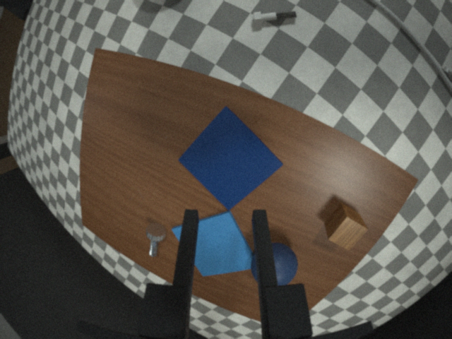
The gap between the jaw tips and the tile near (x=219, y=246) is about 157 millimetres.
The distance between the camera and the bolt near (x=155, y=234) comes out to 270 millimetres.
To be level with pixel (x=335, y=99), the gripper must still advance 102 millimetres.
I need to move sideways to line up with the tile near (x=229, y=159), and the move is 4 millimetres right.
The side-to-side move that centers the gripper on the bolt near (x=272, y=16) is 46 millimetres right.
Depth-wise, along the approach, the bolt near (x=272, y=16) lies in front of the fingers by 134 millimetres.
